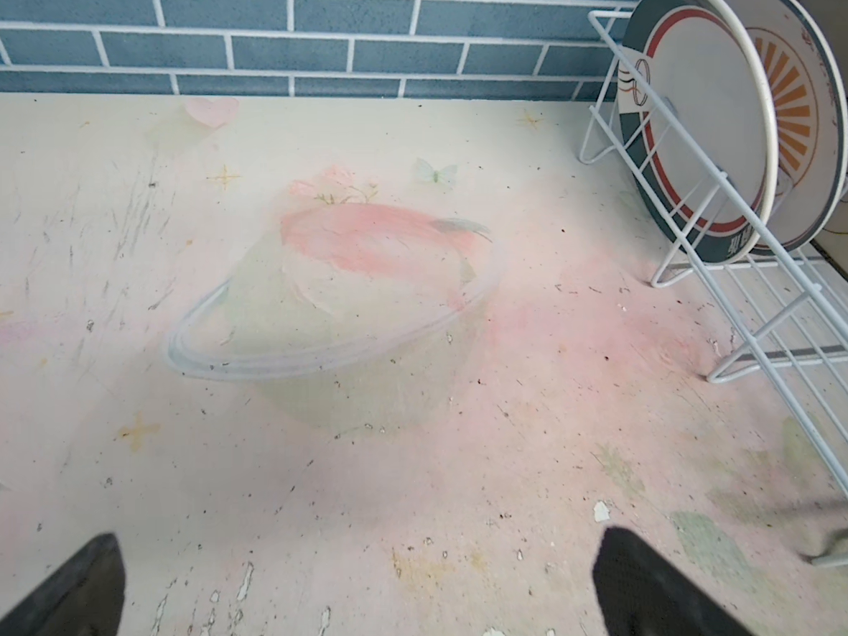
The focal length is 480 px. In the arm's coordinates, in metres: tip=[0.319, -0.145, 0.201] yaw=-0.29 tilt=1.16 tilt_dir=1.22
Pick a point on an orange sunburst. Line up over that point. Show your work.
Orange sunburst: at (798, 100)
Spot straight below the gripper: (315, 627)
Error right in the image ≈ 0.275 m
Error up in the image ≈ 0.236 m
Image right, in the arm's axes = (cos(yaw), sin(yaw)) = (cos(-0.29), sin(-0.29)) = (0.958, -0.286)
Image up, in the arm's axes = (-sin(yaw), cos(yaw)) = (0.286, 0.958)
Move = error right × image right + error up × image up = 0.275 × (0.958, -0.286) + 0.236 × (0.286, 0.958) = (0.331, 0.147) m
New position = tip + move = (0.319, -0.145) + (0.331, 0.147) = (0.650, 0.002) m
Distance to move = √(0.331² + 0.147²) = 0.362 m
Lined up already (within 0.02 m)? 0.362 ≥ 0.02, so no
